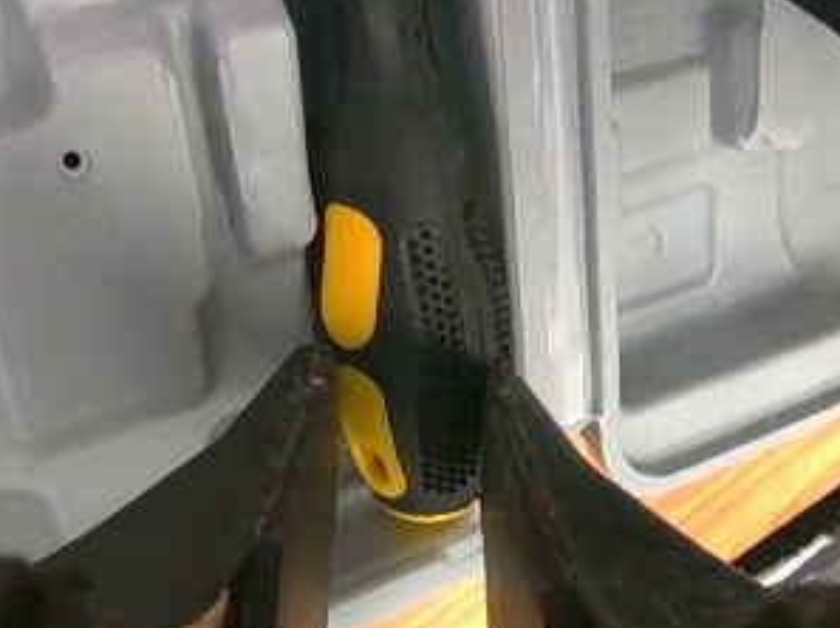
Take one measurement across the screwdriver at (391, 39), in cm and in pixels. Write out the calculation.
True span ≈ 2.2 cm
Opposite edges: (297, 50), (477, 30)
Span in the image = sqrt((477 - 297)^2 + (50 - 30)^2) = 181 px
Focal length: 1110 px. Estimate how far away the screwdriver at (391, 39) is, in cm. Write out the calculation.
Depth = focal length * true span / span in the image = 1110 * 2.2 / 181 = 13.5 cm
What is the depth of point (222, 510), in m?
0.092
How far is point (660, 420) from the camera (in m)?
0.179
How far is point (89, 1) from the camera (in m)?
0.117
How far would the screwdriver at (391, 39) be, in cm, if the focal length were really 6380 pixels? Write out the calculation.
Depth = focal length * true span / span in the image = 6380 * 2.2 / 181 = 77.5 cm
